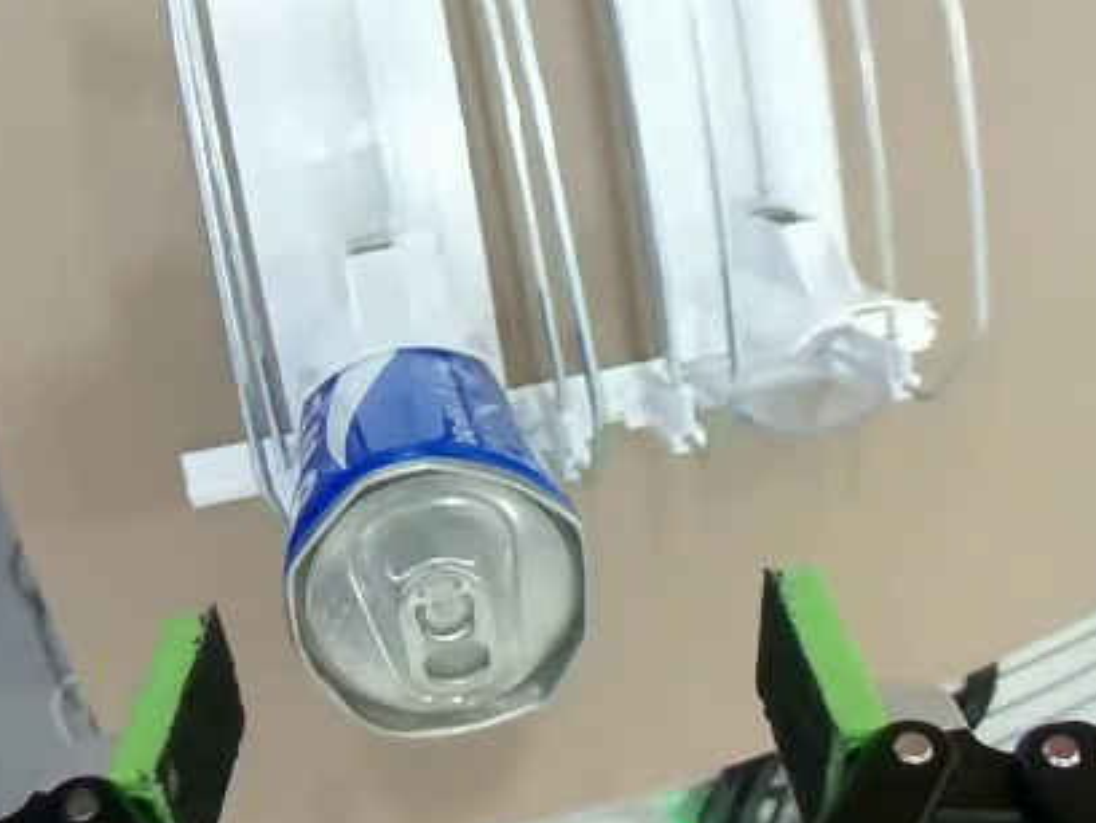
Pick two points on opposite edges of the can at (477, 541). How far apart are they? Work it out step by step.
Actual size ≈ 4.8 cm
Opposite edges: (288, 541), (580, 541)
Size in the image = 580 − 288 = 292 px
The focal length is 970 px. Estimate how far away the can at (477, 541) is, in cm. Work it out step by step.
Depth = focal length × actual size ÷ size in the image = 970 × 4.8 ÷ 292 = 15.9 cm
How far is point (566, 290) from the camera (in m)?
0.291
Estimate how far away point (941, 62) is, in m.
0.294
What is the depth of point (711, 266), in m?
0.290
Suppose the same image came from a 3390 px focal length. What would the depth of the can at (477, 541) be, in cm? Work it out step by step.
Depth = focal length × actual size ÷ size in the image = 3390 × 4.8 ÷ 292 = 55.7 cm
